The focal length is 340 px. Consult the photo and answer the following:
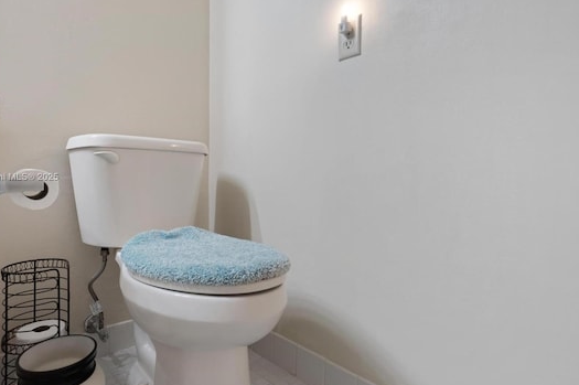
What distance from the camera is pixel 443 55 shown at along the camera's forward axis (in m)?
0.79

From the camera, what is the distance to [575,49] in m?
0.63

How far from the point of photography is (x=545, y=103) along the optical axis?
26.3 inches

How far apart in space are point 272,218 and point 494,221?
691mm

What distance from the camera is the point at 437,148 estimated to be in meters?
0.81

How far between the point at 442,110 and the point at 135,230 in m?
0.94

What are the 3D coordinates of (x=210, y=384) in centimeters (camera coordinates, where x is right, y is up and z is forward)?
(-18, -43, 79)

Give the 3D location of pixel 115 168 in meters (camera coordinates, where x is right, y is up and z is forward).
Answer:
(-0.53, 0.07, 1.02)

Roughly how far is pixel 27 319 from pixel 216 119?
3.21 feet

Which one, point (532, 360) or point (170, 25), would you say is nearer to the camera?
point (532, 360)

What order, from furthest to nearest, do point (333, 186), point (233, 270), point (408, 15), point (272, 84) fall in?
point (272, 84) → point (333, 186) → point (408, 15) → point (233, 270)

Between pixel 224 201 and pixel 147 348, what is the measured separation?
635 mm

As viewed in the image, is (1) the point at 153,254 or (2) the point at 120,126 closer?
(1) the point at 153,254

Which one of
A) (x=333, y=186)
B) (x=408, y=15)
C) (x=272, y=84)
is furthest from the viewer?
(x=272, y=84)

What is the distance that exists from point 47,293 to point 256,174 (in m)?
0.80

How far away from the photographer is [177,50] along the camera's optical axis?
139 centimetres

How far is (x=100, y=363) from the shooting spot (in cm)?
118

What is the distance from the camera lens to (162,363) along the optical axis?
2.75 feet

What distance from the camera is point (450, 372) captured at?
811mm

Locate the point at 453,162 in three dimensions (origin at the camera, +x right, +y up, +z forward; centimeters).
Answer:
(37, 7, 79)

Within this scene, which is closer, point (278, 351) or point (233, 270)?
point (233, 270)

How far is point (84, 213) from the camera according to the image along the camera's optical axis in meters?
1.07

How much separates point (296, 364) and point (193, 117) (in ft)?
3.39
